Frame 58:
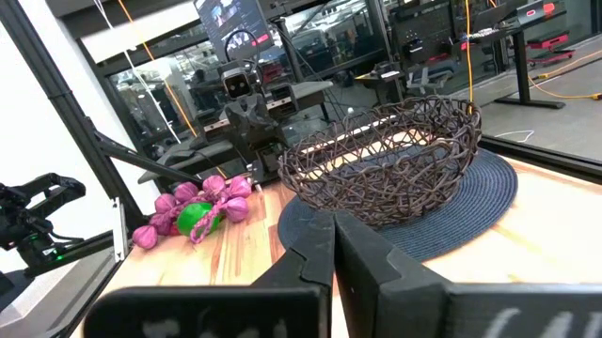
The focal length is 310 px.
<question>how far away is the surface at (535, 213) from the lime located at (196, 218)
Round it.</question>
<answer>Roughly 0.53 meters.</answer>
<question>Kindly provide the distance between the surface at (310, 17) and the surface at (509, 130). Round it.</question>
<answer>roughly 2.40 meters</answer>
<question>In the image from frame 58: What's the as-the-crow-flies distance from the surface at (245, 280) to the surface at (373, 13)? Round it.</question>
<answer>3.88 meters</answer>
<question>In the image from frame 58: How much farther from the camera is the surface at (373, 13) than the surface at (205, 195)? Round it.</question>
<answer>By about 2.96 meters.</answer>
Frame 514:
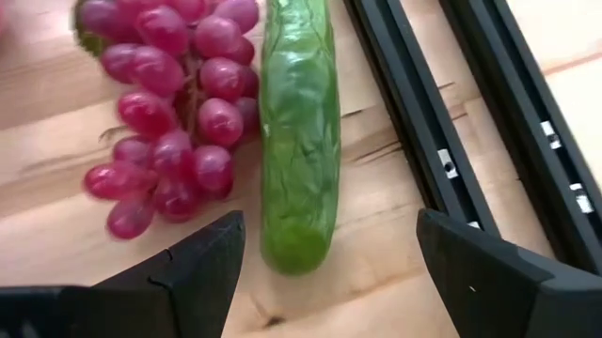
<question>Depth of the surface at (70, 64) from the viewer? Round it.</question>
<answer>Roughly 0.16 meters from the viewpoint.</answer>
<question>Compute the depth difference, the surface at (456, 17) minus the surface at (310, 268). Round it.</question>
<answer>That's about 0.04 meters.</answer>
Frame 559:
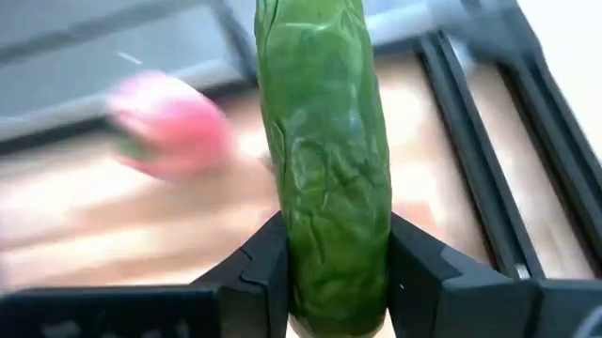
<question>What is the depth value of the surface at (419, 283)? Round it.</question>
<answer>The depth is 0.07 meters.</answer>
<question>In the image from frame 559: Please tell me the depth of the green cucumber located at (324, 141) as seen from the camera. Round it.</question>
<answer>The depth is 0.08 meters.</answer>
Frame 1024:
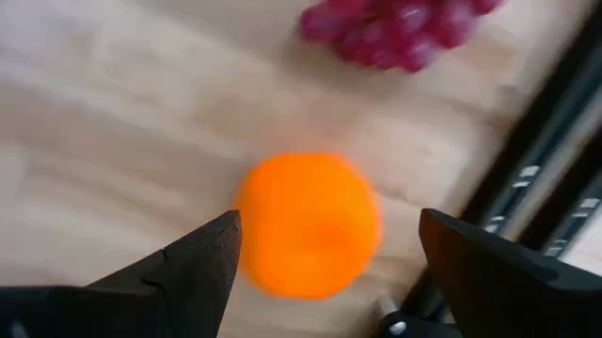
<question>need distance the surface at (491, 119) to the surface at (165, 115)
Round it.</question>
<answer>It's about 0.20 meters.</answer>
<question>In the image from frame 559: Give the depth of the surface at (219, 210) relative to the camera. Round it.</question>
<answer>I'd say 0.27 meters.</answer>
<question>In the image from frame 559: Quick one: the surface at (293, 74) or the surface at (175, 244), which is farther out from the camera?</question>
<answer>The surface at (175, 244) is more distant.</answer>
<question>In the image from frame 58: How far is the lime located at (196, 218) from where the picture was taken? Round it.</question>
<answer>0.58 meters.</answer>
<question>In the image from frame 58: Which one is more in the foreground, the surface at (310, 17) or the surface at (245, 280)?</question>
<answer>The surface at (245, 280), it seems.</answer>
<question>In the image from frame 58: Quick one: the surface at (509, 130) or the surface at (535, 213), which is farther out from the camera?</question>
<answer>The surface at (509, 130) is farther.</answer>
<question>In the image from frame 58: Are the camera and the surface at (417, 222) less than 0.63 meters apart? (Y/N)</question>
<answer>Y.</answer>
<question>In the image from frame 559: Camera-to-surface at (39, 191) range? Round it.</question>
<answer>Close to 0.31 meters.</answer>
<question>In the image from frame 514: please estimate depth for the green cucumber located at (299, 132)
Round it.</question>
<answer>0.13 meters from the camera.</answer>
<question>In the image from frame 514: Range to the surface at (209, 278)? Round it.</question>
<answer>Maybe 0.07 meters.</answer>
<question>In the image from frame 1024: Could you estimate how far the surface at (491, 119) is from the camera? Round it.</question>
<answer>About 0.19 meters.</answer>
